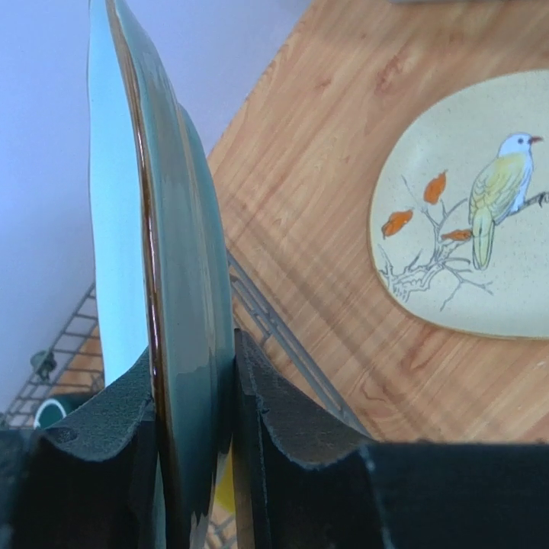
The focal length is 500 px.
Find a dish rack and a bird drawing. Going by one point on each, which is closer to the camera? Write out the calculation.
Dish rack: pixel (67, 364), depth ≈ 69.6 cm
Bird drawing: pixel (497, 197), depth ≈ 36.5 cm
Depths: 36.5 < 69.6
Answer: bird drawing
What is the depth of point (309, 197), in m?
0.492
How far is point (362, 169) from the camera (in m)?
0.458
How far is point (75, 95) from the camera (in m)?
0.474
